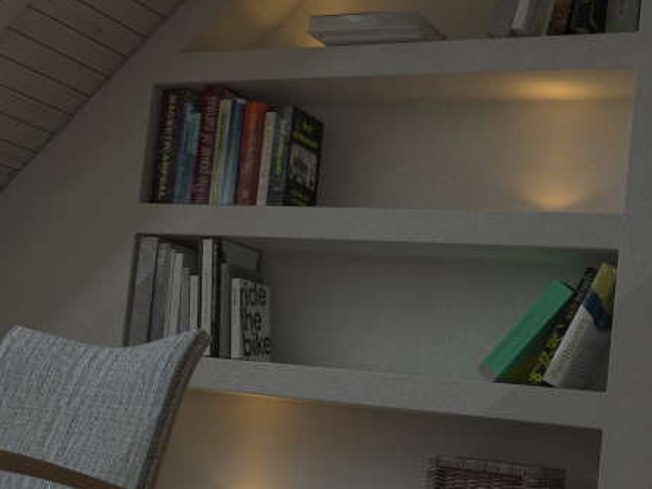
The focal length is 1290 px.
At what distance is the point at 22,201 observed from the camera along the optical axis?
9.65 feet

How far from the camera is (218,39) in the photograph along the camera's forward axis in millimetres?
2881

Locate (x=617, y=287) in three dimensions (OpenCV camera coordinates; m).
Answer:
(0.51, 0.08, 2.34)

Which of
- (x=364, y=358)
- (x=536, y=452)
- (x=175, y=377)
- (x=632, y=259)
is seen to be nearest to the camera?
(x=175, y=377)

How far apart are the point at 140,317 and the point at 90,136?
44 cm

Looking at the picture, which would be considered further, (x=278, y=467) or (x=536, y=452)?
(x=278, y=467)

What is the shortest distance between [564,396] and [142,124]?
1103 mm

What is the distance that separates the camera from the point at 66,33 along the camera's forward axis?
2.69 metres

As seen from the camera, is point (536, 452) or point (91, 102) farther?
point (91, 102)

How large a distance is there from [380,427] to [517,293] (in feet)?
1.30

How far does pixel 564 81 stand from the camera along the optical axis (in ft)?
8.31

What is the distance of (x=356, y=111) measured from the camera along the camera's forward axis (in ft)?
9.34

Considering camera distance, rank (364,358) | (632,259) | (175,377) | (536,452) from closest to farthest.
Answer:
(175,377) < (632,259) < (536,452) < (364,358)

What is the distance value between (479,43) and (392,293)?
55cm

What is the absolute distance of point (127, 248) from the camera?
2799mm

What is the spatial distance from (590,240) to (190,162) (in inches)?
35.0

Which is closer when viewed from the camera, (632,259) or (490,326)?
(632,259)

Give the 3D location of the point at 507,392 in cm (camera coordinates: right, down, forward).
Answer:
(33, 27, 239)

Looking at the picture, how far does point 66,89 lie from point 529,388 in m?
1.20

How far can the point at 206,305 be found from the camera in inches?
106

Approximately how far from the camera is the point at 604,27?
2.53m

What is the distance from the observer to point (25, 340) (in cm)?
190

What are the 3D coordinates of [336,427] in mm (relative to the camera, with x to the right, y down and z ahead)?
(21, 390, 2740)
